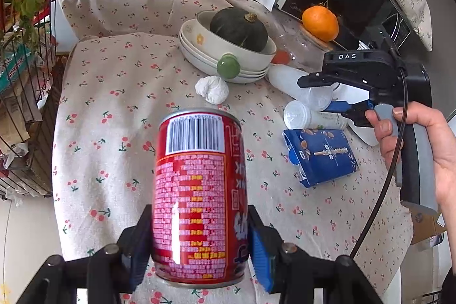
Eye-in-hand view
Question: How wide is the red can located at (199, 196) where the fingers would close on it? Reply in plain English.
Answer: 4.1cm

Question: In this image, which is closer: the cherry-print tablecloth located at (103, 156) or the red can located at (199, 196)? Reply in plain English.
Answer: The red can is in front.

